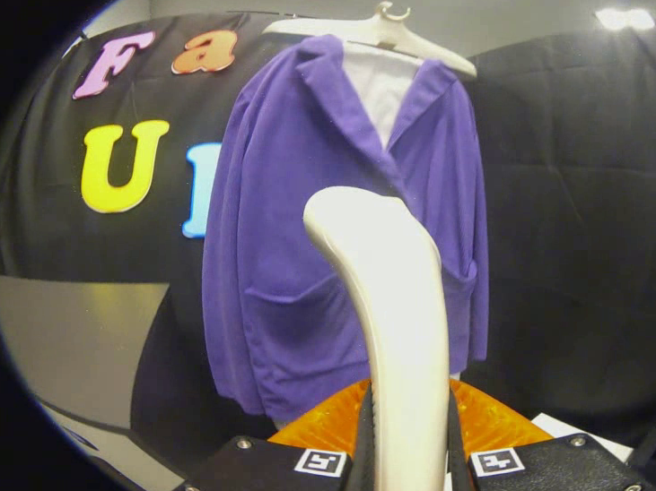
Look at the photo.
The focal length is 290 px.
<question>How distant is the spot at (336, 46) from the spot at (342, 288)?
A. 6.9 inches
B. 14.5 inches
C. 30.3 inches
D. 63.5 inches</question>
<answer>B. 14.5 inches</answer>
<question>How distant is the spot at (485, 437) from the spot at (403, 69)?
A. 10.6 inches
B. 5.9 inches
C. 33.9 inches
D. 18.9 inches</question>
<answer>D. 18.9 inches</answer>
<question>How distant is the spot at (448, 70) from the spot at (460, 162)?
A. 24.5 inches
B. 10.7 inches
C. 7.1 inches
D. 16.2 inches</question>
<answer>C. 7.1 inches</answer>
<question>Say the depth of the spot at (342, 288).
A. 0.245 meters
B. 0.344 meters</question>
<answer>B. 0.344 meters</answer>
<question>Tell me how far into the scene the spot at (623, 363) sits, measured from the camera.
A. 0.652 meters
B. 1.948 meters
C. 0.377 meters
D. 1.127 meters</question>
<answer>C. 0.377 meters</answer>
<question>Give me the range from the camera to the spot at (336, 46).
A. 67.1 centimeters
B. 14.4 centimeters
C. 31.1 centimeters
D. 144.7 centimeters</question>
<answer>C. 31.1 centimeters</answer>
